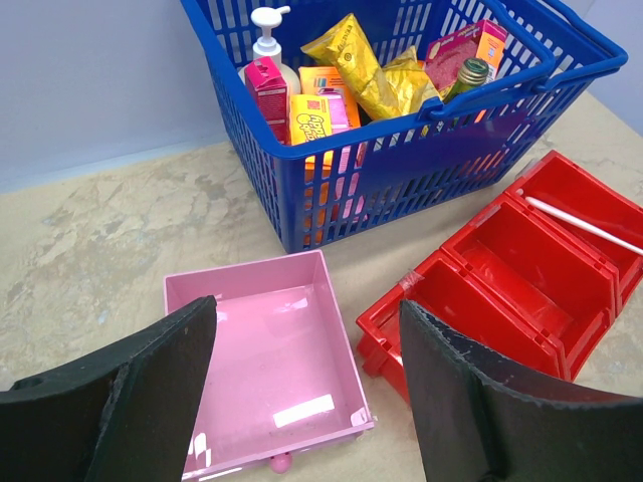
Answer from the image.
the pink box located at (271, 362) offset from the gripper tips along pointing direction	0.091 meters
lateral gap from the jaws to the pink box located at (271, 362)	left by 0.047 meters
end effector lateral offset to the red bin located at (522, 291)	right by 0.243 meters
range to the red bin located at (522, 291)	0.466 meters
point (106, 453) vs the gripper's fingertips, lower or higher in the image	lower
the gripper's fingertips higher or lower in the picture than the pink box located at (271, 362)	higher
